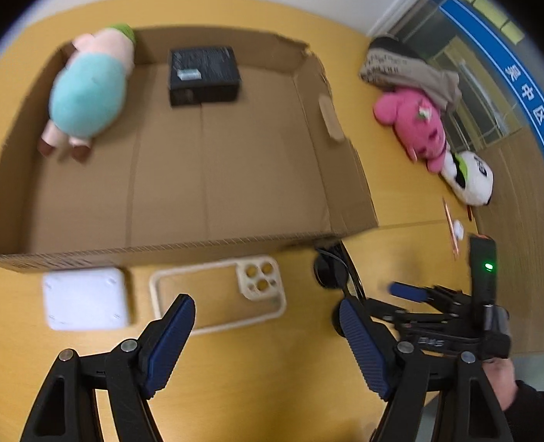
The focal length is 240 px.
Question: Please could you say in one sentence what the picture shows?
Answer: The picture shows a tabletop seen from above, with an open cardboard box, several plush toys and small items, and black gripper parts at the edges.

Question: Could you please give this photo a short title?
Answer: Cardboard box and items on a table

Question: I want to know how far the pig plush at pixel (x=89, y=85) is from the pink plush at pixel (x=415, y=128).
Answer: Roughly 53.4 cm.

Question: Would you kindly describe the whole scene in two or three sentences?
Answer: A large open cardboard box sits on a yellowish tabletop, holding a teal plush toy and a small black box. In front of it are a small white box, a pale phone case and what look like black sunglasses, while more soft toys and a grey fabric item lie to the right. Black gripper parts reach in from the bottom and right edges.

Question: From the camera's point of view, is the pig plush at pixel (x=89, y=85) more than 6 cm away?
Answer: Yep.

